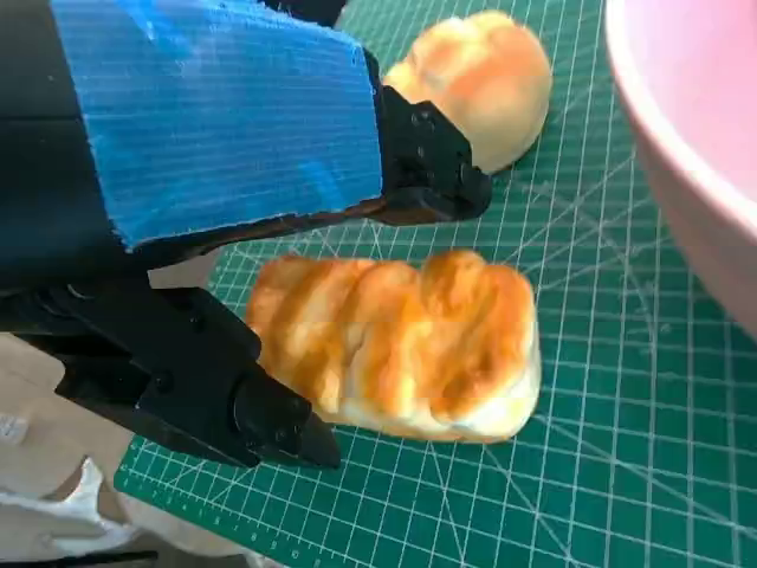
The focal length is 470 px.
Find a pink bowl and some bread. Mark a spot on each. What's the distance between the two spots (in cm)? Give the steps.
Pink bowl: at (681, 53), depth ≈ 12.1 cm
Bread: at (398, 349), depth ≈ 13.8 cm
Difference across the image ≈ 10.9 cm
Depth difference = 13.8 - 12.1 = 1.7 cm
Distance = √(difference across the image² + depth difference²) = √(10.9² + 1.7²) = 11.0 cm
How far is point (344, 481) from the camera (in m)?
0.167
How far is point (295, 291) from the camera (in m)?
0.161
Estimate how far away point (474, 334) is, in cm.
13.3
